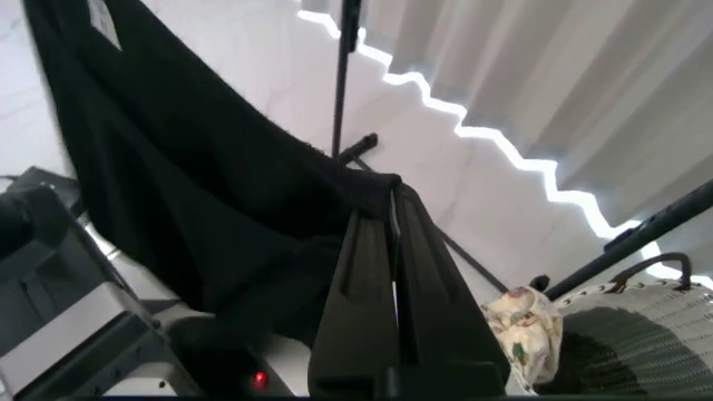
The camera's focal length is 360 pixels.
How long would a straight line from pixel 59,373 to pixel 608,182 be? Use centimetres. 132.6
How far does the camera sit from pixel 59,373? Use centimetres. 39.8
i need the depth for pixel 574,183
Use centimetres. 114.8
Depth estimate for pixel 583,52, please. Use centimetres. 95.9
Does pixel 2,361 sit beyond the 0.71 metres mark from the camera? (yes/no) no
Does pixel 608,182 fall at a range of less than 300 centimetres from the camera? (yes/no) yes
